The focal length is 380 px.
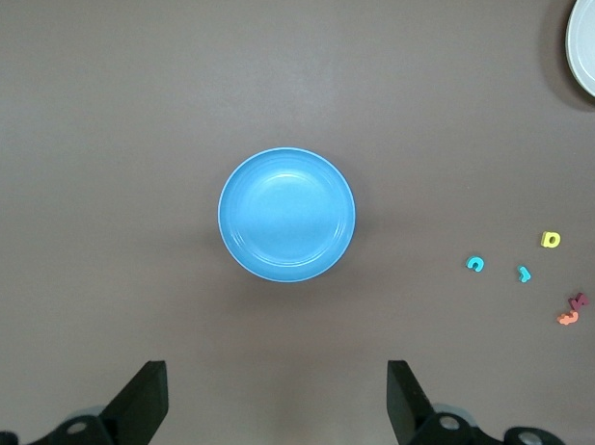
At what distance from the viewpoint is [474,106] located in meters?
0.54

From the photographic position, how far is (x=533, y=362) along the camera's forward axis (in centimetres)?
61.8

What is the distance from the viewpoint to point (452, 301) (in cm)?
59.4

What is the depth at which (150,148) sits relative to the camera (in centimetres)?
54.0

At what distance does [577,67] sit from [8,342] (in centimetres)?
94.7

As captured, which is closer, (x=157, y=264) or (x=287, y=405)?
(x=157, y=264)

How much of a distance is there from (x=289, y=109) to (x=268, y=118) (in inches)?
1.30

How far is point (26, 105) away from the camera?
52.6 cm

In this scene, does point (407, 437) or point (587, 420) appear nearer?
point (407, 437)

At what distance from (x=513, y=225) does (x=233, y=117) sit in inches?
17.87

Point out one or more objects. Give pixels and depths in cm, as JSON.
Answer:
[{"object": "blue plate", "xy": [286, 215], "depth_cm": 55.6}, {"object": "beige-white plate", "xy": [590, 44], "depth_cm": 51.6}]

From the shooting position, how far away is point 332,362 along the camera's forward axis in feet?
2.00

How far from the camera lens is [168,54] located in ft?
1.70

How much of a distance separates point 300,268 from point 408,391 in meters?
0.44

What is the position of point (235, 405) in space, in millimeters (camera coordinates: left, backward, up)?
(104, -623, -310)

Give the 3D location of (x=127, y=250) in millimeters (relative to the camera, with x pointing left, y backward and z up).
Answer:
(258, -569, -43)

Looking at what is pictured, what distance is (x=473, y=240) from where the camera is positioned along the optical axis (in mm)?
575

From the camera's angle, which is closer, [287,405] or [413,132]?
[413,132]
